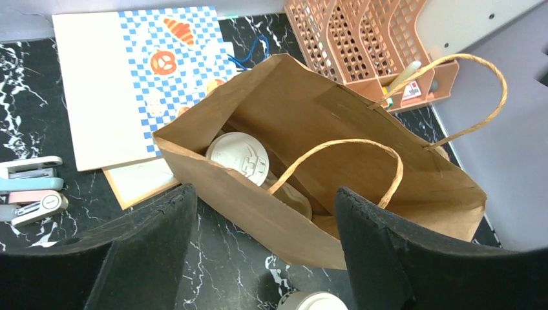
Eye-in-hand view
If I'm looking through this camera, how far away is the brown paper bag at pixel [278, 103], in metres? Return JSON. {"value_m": 0.305}
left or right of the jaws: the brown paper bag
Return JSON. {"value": "right"}
